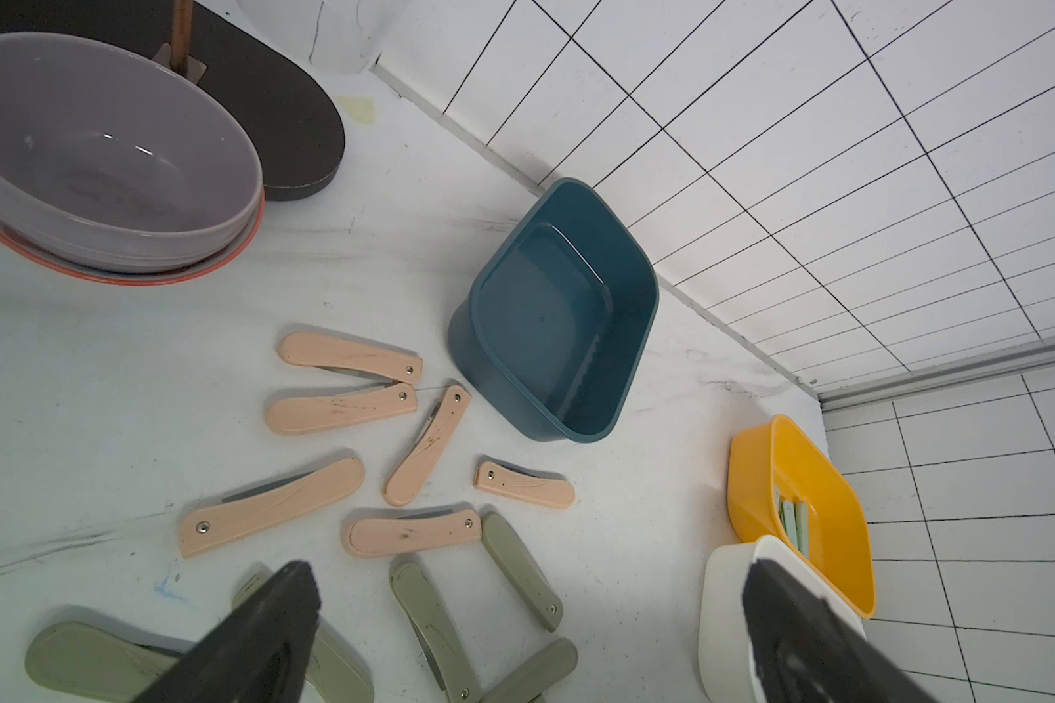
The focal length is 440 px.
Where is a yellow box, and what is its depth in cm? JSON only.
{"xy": [841, 555], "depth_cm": 60.4}
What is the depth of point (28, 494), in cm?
21.0
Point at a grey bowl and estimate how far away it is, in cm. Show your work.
Position in the image: (92, 148)
Edges: (44, 248), (140, 56)
Size in the image = sqrt((140 - 44)^2 + (248 - 56)^2) = 215 px
Actual size: about 10.8 cm
Distance = focal length * actual size / size in the image = 440 * 10.8 / 215 = 22.1 cm
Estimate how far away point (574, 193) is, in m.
0.46
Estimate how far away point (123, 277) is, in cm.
21.5
